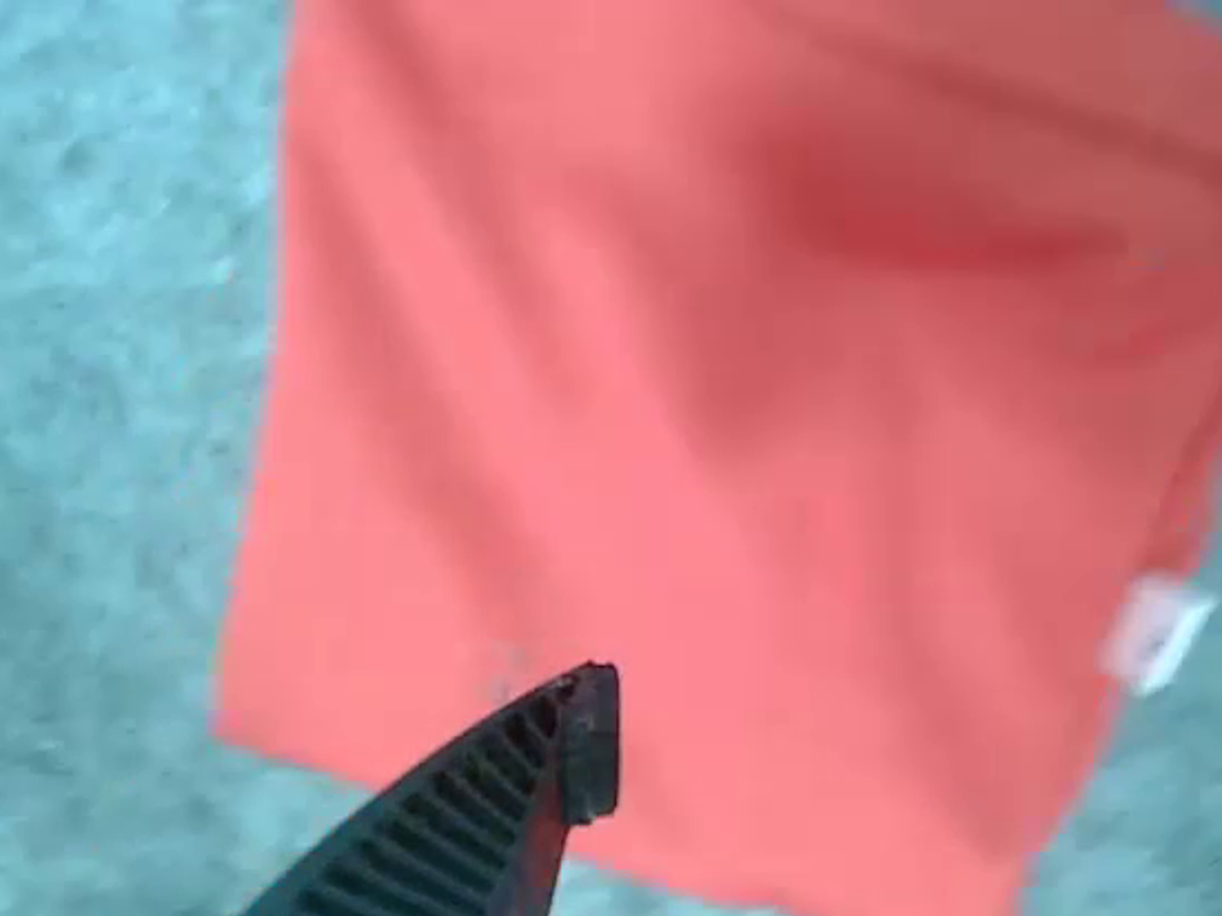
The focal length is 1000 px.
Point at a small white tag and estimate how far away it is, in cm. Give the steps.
Pixel: (1154, 626)
Endpoints: (1122, 687), (1183, 584)
Apparent size = sqrt((1183 - 1122)^2 + (687 - 584)^2) = 120 px
Real size: about 2.2 cm
Distance from the camera = focal length * real size / apparent size = 1000 * 2.2 / 120 = 18.3 cm
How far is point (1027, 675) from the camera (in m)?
0.189
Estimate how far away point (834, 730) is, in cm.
19.6
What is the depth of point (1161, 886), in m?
0.202
